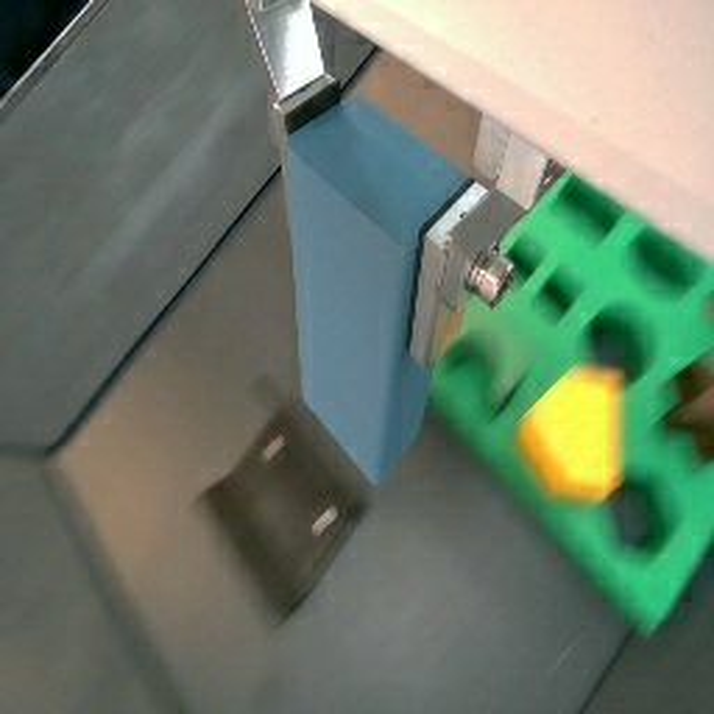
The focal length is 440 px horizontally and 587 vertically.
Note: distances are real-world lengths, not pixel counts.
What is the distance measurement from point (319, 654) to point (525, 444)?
0.230 m

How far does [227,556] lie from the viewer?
1.408 ft

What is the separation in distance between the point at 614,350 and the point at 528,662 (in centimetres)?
22.4

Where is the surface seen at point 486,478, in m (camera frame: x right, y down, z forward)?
(0.128, 0.085, 0.403)

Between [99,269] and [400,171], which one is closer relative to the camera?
[400,171]

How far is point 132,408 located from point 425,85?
444mm

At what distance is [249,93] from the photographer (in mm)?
497

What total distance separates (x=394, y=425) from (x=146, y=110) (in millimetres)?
437

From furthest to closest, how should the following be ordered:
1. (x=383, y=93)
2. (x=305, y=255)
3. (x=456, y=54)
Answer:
(x=383, y=93) > (x=305, y=255) > (x=456, y=54)

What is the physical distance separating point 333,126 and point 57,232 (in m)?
0.441

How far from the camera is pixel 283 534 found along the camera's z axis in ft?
1.370

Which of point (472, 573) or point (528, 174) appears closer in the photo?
point (528, 174)

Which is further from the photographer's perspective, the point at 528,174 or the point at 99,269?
the point at 99,269

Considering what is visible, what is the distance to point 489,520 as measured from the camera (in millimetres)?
395

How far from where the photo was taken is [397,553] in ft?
1.320

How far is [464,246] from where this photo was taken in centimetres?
10.7

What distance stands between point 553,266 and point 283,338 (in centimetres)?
27.3

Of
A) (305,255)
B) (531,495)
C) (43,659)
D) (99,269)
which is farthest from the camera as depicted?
(99,269)

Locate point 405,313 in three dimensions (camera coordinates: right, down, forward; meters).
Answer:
(0.017, -0.009, 0.128)

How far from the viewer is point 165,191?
1.580 ft

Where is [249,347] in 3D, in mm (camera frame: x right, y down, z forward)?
(-109, -8, 479)

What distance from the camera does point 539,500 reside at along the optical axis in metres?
0.345

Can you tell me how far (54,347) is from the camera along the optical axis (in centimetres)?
46.9
